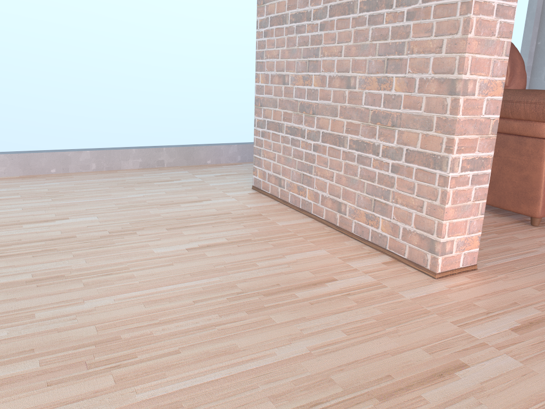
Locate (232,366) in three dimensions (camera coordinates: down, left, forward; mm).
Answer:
(371, 91, 1080)

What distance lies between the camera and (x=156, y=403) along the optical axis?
0.95 metres

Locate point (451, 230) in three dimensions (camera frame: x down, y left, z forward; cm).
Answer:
(9, -60, 158)

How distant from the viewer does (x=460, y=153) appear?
151 centimetres

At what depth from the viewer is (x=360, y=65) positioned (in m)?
1.84

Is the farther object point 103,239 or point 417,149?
point 103,239

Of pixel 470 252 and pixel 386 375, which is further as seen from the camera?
pixel 470 252

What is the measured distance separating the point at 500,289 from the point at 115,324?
1.19 m

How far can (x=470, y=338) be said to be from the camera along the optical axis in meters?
1.23

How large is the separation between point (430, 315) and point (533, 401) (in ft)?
1.25

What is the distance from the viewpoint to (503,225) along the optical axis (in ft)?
7.35

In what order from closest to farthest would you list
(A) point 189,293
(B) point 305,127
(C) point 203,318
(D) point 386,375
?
1. (D) point 386,375
2. (C) point 203,318
3. (A) point 189,293
4. (B) point 305,127

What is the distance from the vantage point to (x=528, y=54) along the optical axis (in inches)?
193

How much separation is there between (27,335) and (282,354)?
638mm

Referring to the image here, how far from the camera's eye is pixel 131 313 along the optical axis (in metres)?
1.30

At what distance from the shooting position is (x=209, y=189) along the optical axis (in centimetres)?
273

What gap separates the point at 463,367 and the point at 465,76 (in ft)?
2.78

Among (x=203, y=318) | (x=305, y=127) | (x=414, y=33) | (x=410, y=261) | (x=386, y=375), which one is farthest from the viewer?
(x=305, y=127)

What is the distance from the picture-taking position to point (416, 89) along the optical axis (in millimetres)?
1595

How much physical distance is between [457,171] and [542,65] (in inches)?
166

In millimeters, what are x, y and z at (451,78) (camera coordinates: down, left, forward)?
(-393, -555, 1468)

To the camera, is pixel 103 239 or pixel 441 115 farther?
pixel 103 239

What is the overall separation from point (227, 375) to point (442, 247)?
885 millimetres
